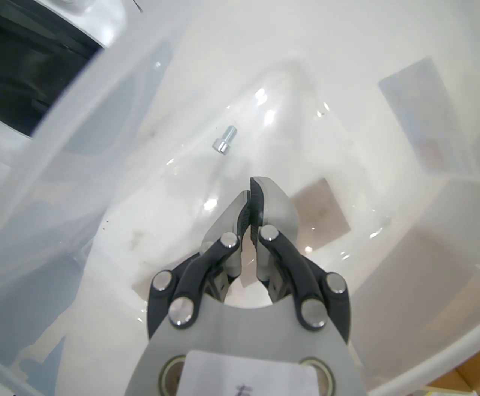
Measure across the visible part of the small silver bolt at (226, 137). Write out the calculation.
Physical span: about 2.3 cm
Edges: (218, 151), (234, 126)
Span in pixels = sqrt((234 - 218)^2 + (151 - 126)^2) = 30 px
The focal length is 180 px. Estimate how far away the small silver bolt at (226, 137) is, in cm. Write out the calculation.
Depth = focal length * physical span / span in pixels = 180 * 2.3 / 30 = 13.8 cm
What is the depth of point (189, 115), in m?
0.14
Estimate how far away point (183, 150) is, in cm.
14.2
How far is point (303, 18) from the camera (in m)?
0.12
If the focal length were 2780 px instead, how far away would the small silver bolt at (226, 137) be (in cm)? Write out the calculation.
Depth = focal length * physical span / span in pixels = 2780 * 2.3 / 30 = 213.1 cm
